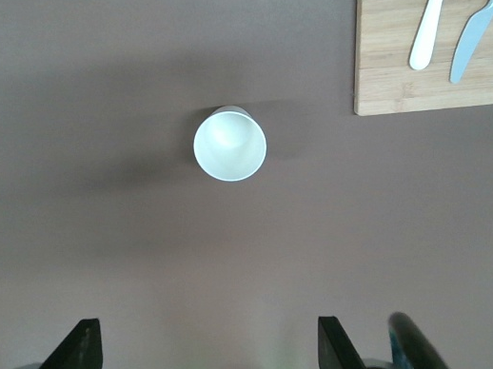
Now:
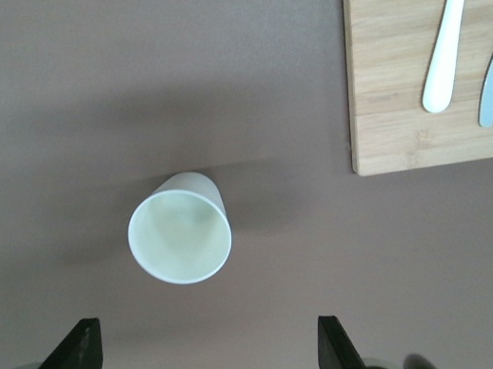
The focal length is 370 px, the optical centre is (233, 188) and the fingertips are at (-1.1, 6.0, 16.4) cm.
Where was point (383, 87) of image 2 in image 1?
[381, 48]
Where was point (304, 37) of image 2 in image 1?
[326, 7]
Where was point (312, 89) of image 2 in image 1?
[329, 47]
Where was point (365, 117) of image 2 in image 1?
[366, 70]
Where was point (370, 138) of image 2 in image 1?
[369, 87]
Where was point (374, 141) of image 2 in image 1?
[371, 89]
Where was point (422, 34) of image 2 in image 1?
[413, 10]
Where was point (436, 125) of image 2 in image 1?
[418, 79]
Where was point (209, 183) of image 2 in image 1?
[248, 114]
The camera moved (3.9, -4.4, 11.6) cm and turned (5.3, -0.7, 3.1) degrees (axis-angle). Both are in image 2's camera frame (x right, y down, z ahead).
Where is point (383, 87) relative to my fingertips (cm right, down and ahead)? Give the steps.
Match in image 1: (381, 48)
Lens distortion: small
Without the rotation = (381, 48) rotated by (-5.3, 0.7, -3.1) degrees = (375, 78)
Shift in y = 78 - 87 = -9 px, too small to triangulate
Estimated depth ≈ 29.8 cm
Right of the camera ≈ 12.2 cm
Down from the camera ≈ -8.3 cm
From the fingertips = (right, down, depth) - fingertips = (12.2, -8.3, 29.8) - (-1.1, 6.0, 16.4) = (13.3, -14.3, 13.4) cm
Would the fingertips close on that exact spot? no
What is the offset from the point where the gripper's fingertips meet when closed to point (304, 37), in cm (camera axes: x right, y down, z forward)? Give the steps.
Match in image 1: (326, 7)
Lens distortion: small, but the point shifts too little to triangulate reliably
Estimated depth ≈ 29.9 cm
Right of the camera = (x - centre x) · depth / focal length = (304 - 233) · 29.9 / 370 = 5.7 cm
Down from the camera = (y - centre y) · depth / focal length = (37 - 188) · 29.9 / 370 = -12.2 cm
From the fingertips = (right, down, depth) - fingertips = (5.7, -12.2, 29.9) - (-1.1, 6.0, 16.4) = (6.8, -18.2, 13.5) cm
Would the fingertips close on that exact spot? no
